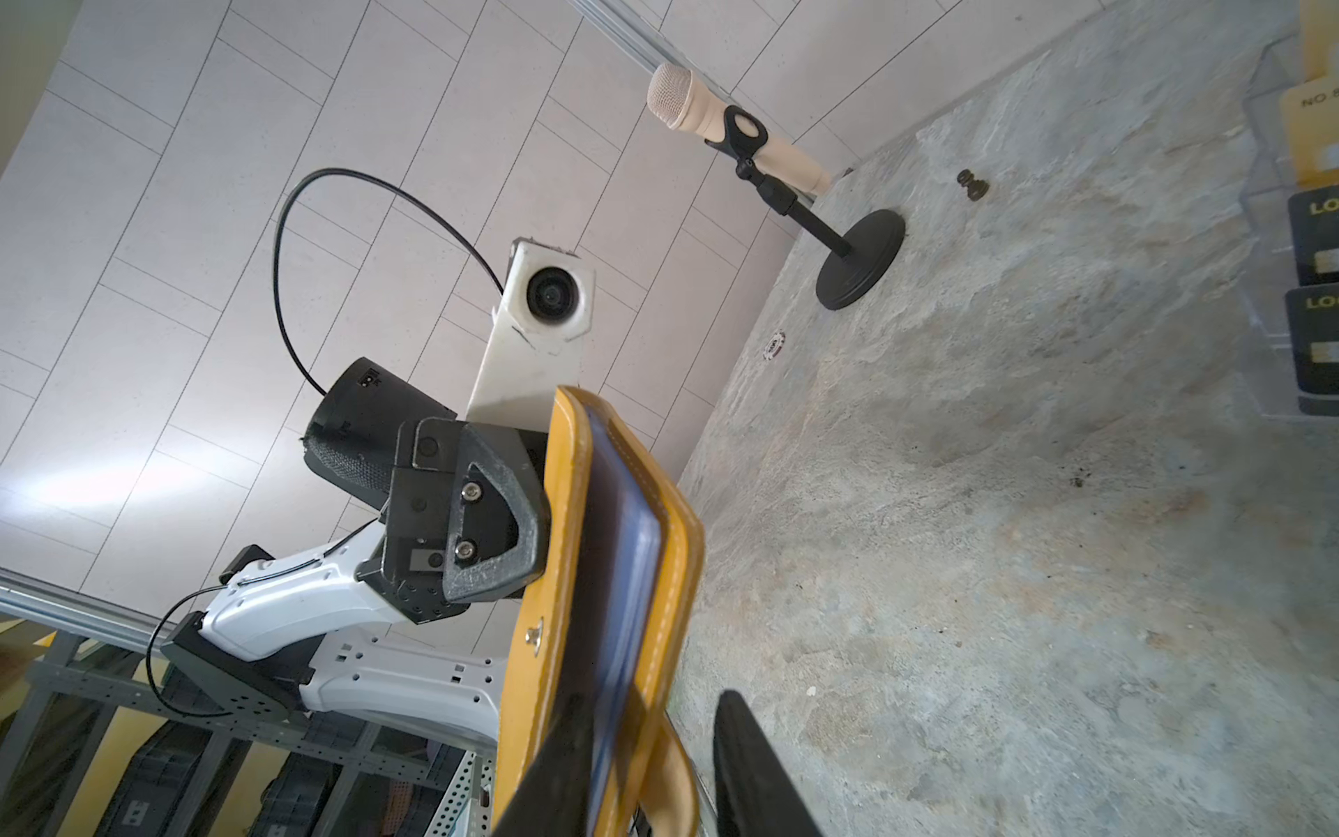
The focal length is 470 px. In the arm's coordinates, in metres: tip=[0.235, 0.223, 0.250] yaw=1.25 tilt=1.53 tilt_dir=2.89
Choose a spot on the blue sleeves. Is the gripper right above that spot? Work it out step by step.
Blue sleeves: at (624, 564)
Spot straight below the gripper: (651, 711)
Gap right in the image ≈ 0.016 m (measured parallel to the ground, though from here the point appears left of the landing spot)
Gap up in the image ≈ 0.016 m
Image right, in the arm's axes = (cos(yaw), sin(yaw)) = (cos(1.25), sin(1.25)) = (0.315, 0.949)
Image up, in the arm's axes = (-sin(yaw), cos(yaw)) = (-0.949, 0.315)
Move = gap right * image right + gap up * image up = 0.016 * (0.315, 0.949) + 0.016 * (-0.949, 0.315) = (-0.010, 0.020) m
Target = tip + move = (0.235, 0.223) + (-0.010, 0.020) = (0.225, 0.243) m
Length of the move = sqrt((-0.010)^2 + 0.020^2) = 0.022 m
Lined up (within 0.02 m)? 0.022 >= 0.02, so no
